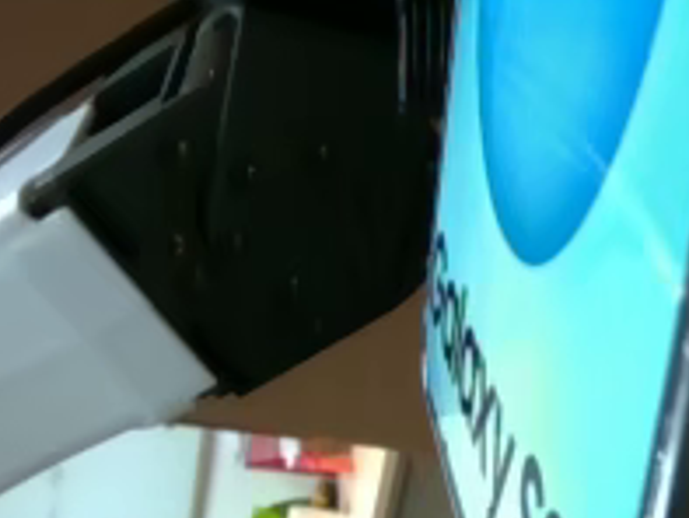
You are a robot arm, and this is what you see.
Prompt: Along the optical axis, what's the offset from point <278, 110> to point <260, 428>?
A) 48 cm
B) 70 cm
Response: B

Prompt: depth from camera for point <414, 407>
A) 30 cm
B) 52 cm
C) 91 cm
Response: C

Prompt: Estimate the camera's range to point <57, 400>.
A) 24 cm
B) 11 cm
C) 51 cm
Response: A

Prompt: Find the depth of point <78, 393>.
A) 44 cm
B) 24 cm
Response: B

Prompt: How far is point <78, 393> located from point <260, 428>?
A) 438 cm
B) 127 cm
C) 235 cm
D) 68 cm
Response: D

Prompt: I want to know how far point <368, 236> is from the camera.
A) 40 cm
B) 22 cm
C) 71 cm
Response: B

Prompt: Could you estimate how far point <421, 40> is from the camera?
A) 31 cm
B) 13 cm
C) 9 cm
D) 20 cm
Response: D

